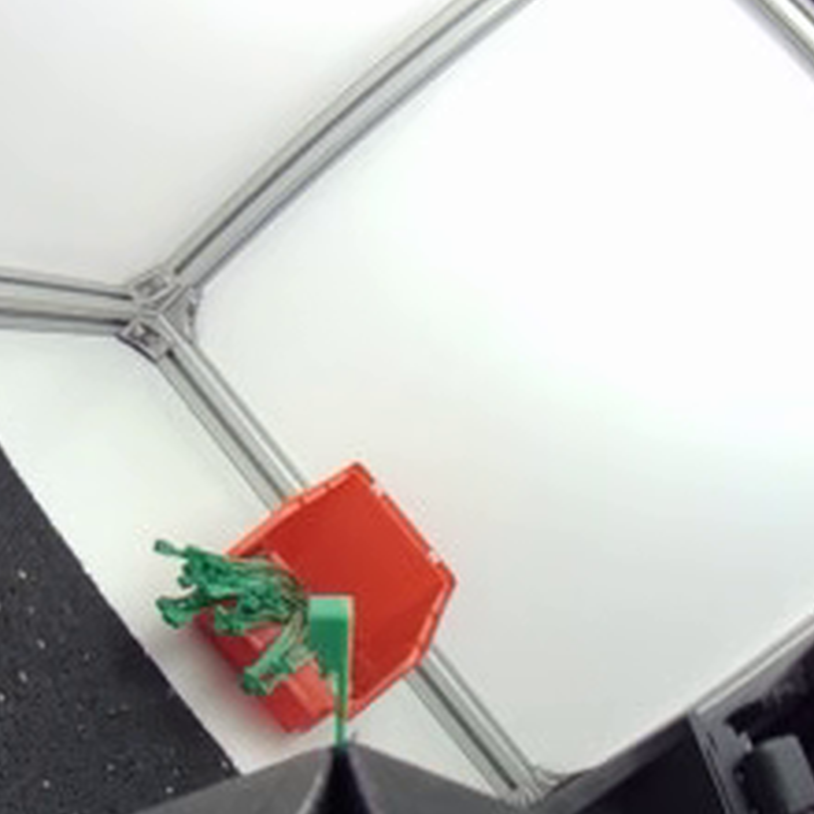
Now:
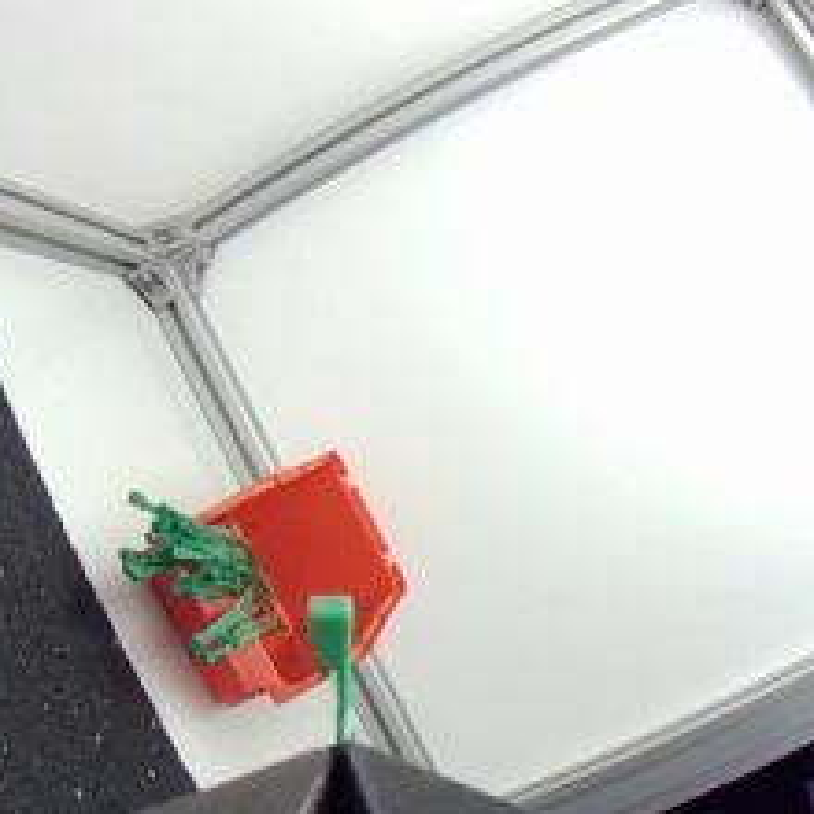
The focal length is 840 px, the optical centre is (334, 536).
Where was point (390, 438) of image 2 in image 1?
[409, 435]
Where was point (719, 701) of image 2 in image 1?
[791, 631]
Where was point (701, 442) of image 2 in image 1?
[718, 376]
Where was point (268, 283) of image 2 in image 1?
[260, 309]
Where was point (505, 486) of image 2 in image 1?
[534, 462]
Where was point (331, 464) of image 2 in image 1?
[356, 475]
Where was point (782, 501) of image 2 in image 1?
[812, 417]
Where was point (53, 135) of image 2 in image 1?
[13, 211]
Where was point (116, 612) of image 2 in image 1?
[166, 662]
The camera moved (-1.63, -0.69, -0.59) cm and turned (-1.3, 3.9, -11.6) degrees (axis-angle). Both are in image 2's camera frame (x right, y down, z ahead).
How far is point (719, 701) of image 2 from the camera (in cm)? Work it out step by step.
Same point in image 1: (791, 631)
Lens distortion: too large to triangulate
Estimated depth ≈ 80.5 cm
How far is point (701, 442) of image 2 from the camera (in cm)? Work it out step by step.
Same point in image 1: (718, 376)
Lens distortion: too large to triangulate
Estimated depth ≈ 78.2 cm
